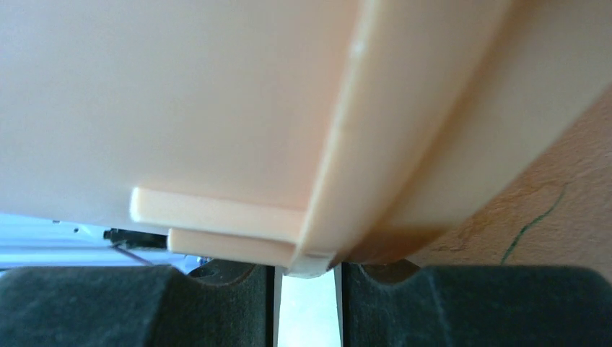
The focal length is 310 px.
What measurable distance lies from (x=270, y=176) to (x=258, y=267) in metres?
0.024

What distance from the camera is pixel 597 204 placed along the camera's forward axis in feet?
0.251

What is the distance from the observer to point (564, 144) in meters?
0.084

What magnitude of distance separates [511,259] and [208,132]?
0.309 ft

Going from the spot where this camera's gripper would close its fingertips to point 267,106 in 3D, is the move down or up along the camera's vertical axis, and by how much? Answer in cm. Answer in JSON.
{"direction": "up", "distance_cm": 2.9}

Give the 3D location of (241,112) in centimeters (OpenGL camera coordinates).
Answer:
(-1.4, 1.3, -6.1)

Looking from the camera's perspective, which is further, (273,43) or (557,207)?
(557,207)

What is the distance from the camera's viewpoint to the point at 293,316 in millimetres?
229

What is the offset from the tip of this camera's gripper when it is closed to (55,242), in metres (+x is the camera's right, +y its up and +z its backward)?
(-0.358, -0.075, -0.280)

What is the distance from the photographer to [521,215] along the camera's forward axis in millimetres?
93

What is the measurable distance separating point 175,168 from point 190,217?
0.012 m

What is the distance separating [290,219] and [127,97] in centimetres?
4.4

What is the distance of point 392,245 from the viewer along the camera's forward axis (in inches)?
3.34

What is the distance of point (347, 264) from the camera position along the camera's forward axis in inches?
3.49

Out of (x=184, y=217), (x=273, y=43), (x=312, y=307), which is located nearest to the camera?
(x=273, y=43)

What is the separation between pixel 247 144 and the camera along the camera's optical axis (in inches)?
2.58

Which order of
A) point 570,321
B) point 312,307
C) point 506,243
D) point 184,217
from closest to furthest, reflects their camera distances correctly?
point 570,321
point 184,217
point 506,243
point 312,307

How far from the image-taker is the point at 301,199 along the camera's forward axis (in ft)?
0.245

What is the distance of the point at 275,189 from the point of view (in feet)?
0.240

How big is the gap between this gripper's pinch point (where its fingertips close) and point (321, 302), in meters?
0.080

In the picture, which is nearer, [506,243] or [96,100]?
[96,100]

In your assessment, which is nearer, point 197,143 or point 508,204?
point 197,143

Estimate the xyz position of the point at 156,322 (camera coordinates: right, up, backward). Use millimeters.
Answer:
(-17, -15, -33)

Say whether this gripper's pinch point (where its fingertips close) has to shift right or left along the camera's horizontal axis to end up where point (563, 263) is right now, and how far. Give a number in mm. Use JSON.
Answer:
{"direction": "right", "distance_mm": 68}

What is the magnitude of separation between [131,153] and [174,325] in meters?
0.047

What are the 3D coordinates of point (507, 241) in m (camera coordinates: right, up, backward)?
(0.061, -0.020, -0.096)

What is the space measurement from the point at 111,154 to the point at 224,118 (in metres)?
0.030
